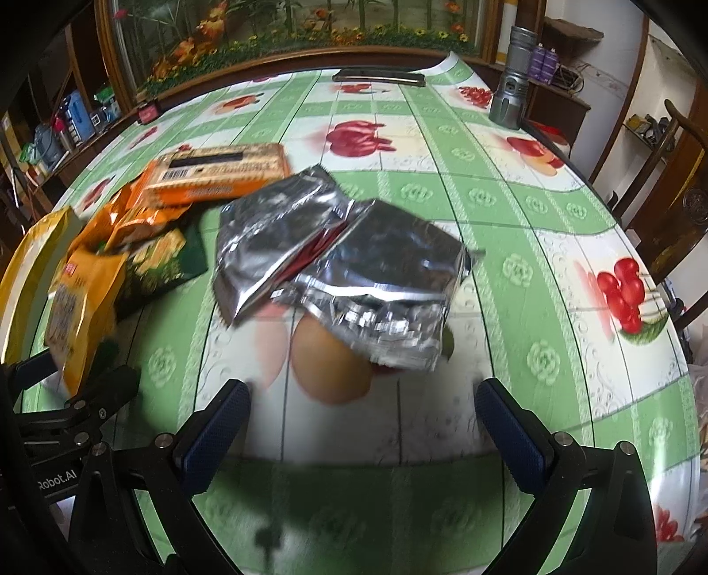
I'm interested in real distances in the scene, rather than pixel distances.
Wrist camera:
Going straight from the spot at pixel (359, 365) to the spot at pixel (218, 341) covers 7.1 cm.
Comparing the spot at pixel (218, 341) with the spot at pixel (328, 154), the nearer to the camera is the spot at pixel (218, 341).
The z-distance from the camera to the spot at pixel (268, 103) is 30.0 cm.
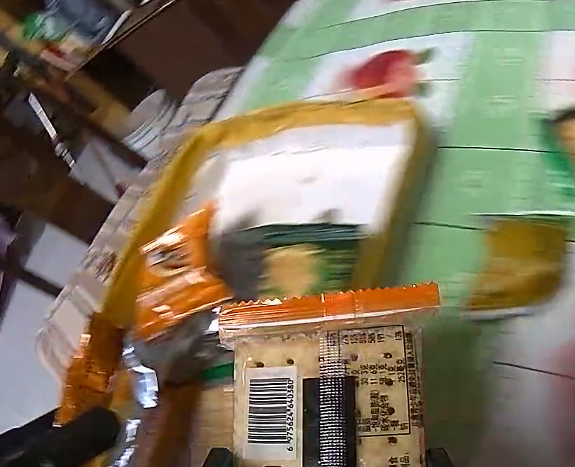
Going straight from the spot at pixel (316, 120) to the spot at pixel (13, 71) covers 86.7 cm.
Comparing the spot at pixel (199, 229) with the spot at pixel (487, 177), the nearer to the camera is the spot at pixel (487, 177).
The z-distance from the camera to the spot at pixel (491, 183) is 21.6 cm.
